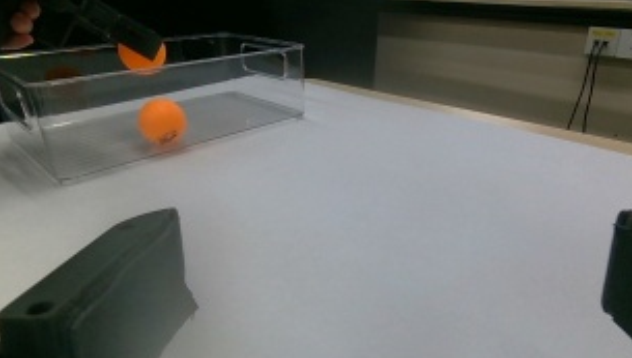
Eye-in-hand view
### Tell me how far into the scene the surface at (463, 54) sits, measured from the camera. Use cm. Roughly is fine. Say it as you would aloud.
One hundred sixty-two centimetres

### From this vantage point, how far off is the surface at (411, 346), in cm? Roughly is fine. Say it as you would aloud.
Nineteen centimetres

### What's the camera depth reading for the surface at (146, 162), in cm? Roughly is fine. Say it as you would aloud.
Forty centimetres

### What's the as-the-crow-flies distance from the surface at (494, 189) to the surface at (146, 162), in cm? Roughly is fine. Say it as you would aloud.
Twenty-nine centimetres

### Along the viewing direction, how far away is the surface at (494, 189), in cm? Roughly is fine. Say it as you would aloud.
Thirty-two centimetres

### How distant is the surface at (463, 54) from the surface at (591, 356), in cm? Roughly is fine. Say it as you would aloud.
One hundred fifty-nine centimetres

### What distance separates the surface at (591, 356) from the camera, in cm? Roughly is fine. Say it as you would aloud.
Eighteen centimetres

